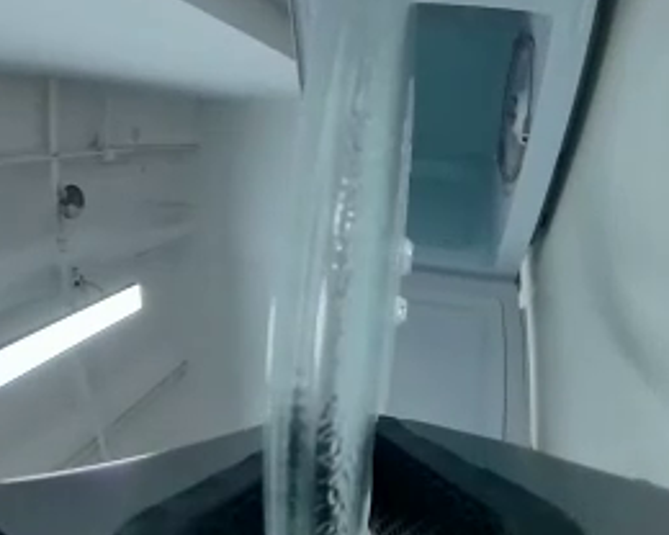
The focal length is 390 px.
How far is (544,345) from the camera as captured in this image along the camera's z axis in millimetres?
347

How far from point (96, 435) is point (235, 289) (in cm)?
186.7

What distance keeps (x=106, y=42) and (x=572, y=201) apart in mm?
1479

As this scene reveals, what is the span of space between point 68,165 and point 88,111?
0.370 metres

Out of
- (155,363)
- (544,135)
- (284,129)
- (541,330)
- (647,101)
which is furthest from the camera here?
(155,363)

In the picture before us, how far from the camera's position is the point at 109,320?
244.7cm

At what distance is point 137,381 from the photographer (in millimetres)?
3595

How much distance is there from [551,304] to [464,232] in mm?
169

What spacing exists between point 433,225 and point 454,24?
0.884 ft

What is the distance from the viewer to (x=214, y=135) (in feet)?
11.115

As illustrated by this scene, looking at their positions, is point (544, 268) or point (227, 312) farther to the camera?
point (227, 312)

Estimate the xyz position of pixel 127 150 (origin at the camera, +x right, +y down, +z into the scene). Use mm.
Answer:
(-1528, -830, 2618)

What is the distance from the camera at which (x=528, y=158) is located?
1.052 ft

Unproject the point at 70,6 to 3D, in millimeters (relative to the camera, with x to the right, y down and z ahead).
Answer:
(-649, -607, 726)

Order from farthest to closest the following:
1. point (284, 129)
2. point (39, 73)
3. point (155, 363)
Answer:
1. point (155, 363)
2. point (284, 129)
3. point (39, 73)

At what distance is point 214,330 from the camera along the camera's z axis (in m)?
4.068

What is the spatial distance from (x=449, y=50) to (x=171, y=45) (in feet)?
3.629

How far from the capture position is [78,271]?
2.527 m

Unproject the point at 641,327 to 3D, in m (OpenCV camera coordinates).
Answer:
(0.175, 0.038, 0.185)

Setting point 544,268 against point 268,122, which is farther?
point 268,122

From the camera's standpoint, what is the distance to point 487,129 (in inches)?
20.90

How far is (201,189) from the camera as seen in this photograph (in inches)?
141.56

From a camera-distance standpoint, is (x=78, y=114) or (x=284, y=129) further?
(x=284, y=129)
